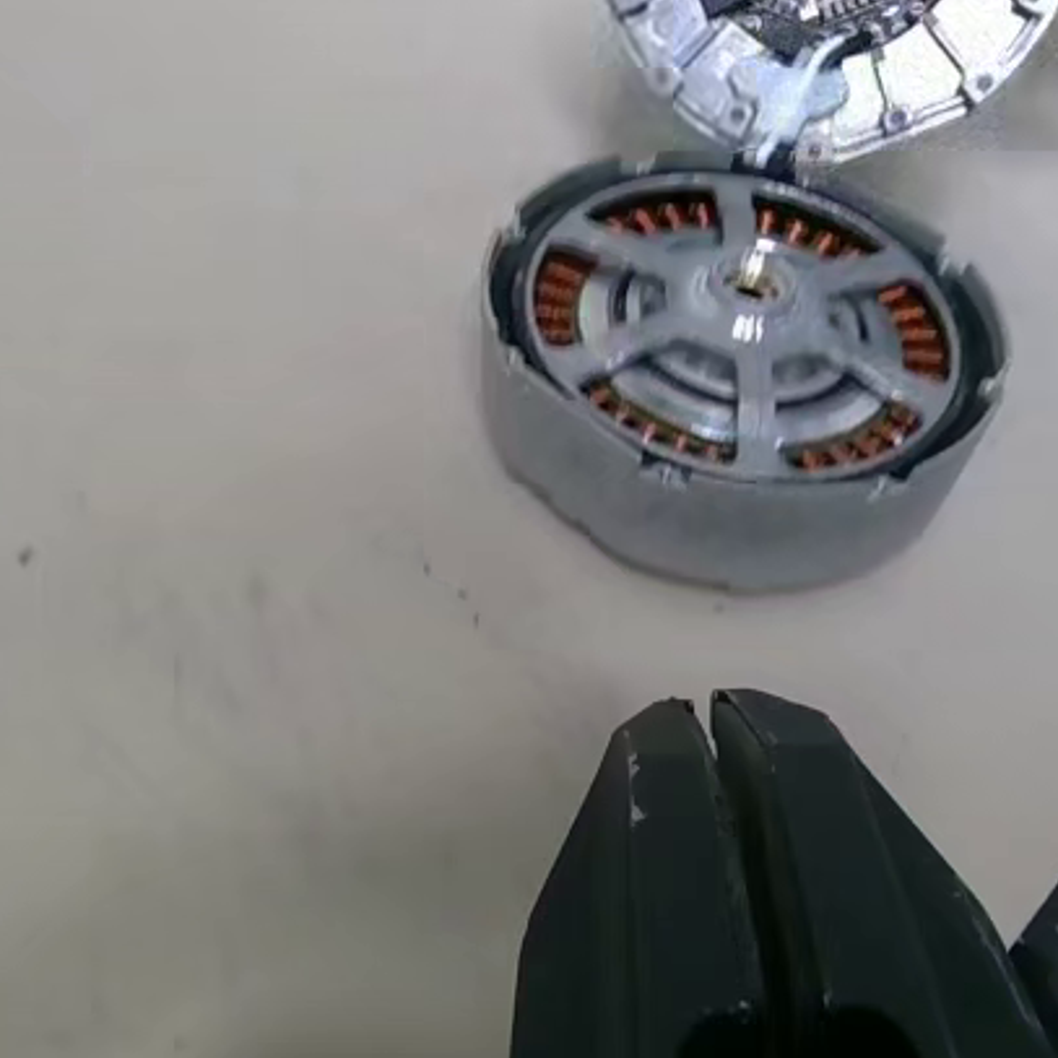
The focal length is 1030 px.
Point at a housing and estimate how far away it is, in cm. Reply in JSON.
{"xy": [736, 503], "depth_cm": 15.1}
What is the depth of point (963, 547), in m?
0.176
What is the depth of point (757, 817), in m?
0.075
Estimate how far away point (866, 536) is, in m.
0.162
